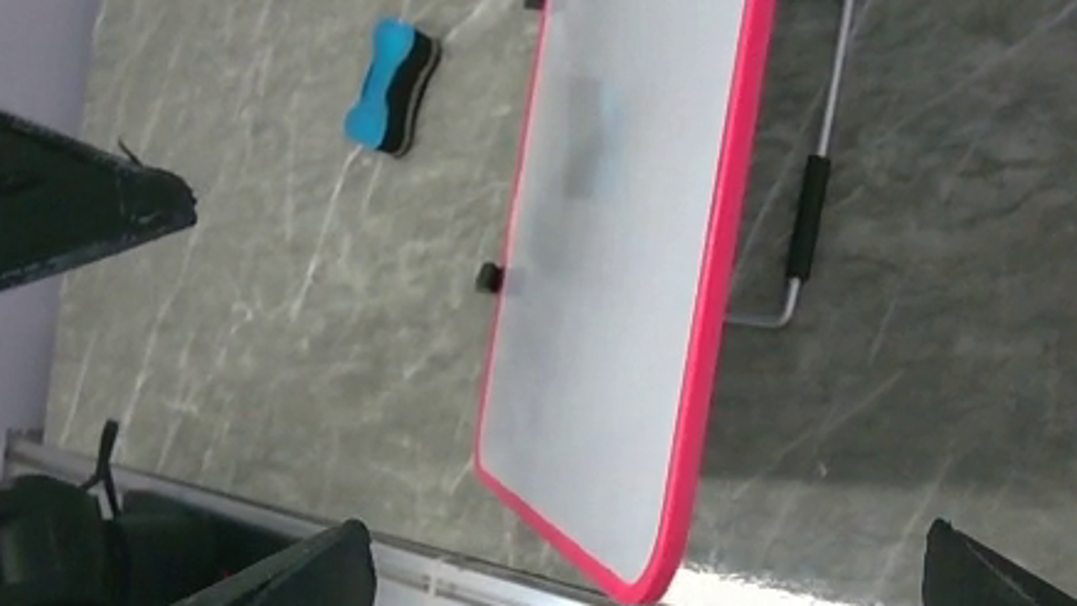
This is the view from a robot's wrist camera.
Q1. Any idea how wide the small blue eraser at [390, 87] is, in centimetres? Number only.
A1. 3.3

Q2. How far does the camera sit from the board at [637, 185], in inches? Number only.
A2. 11.3

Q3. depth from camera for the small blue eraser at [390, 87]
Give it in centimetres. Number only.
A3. 54.1

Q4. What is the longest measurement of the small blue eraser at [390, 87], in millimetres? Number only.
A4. 73

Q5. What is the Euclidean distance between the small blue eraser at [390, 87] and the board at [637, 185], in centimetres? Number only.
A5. 31.8

